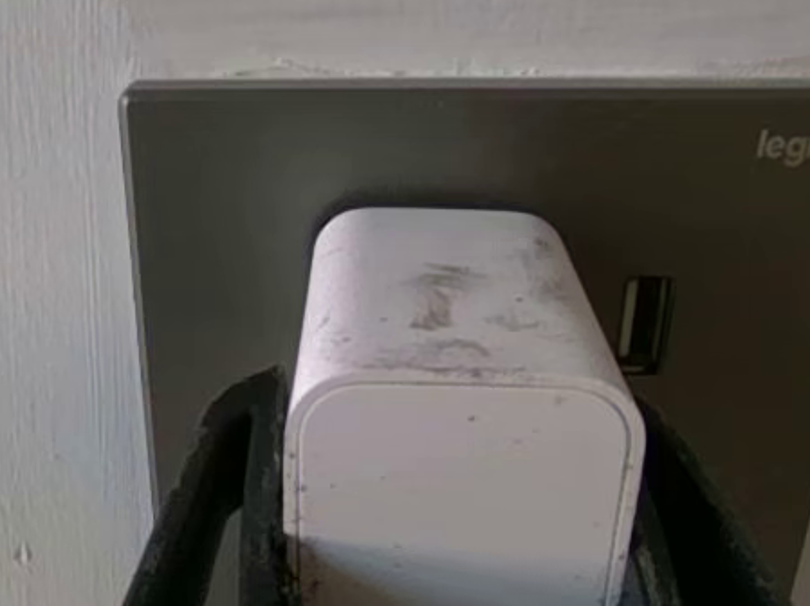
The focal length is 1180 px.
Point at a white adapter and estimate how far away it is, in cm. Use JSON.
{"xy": [459, 556], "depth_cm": 10.1}
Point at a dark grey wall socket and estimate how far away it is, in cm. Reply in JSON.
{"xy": [801, 231], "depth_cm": 13.8}
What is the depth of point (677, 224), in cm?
13.7
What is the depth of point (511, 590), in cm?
10.3
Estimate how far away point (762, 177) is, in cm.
13.5
